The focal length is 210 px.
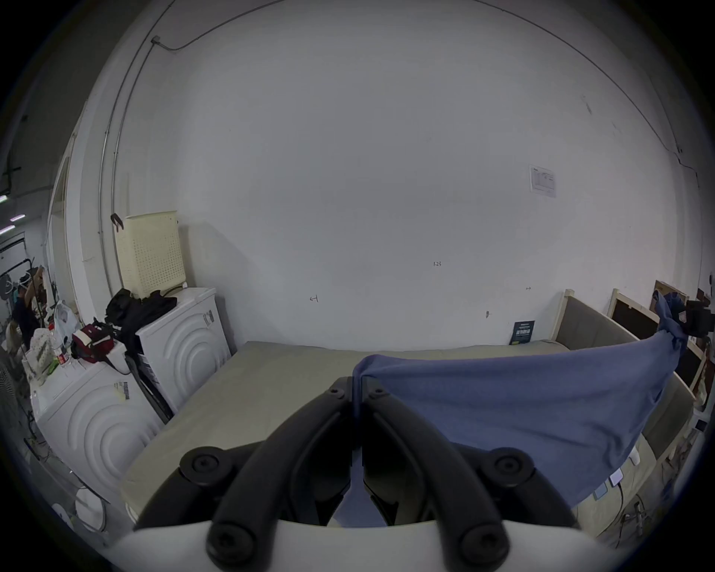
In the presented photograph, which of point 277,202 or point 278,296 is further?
point 278,296

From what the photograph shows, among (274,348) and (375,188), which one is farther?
(274,348)

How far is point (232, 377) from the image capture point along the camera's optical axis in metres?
0.84

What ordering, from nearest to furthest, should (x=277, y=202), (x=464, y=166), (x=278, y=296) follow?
(x=464, y=166)
(x=277, y=202)
(x=278, y=296)

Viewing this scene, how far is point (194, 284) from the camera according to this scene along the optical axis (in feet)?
3.97

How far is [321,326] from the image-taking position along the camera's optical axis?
1185 mm

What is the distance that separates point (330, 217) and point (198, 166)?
99.2cm

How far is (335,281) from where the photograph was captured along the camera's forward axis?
1098 mm

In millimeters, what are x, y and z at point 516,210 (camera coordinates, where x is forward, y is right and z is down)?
(879, 850, -412)

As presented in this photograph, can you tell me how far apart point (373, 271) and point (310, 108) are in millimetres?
943

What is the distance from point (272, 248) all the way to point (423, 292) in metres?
0.84

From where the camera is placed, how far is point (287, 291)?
1142 millimetres

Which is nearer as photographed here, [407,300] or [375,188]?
[375,188]

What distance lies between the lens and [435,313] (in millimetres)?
1093

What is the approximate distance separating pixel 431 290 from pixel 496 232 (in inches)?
18.67

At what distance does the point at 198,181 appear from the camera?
99.3 cm

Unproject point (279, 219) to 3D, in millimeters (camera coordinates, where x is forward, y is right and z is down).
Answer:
(1029, -414, -353)

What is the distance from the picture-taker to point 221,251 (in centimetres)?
111.4

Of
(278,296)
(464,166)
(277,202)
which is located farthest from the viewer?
(278,296)

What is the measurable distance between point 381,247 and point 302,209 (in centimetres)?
44.0

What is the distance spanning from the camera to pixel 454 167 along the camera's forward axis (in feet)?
2.83

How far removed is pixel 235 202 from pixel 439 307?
1288mm

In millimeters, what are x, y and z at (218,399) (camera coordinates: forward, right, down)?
(692, -592, 479)
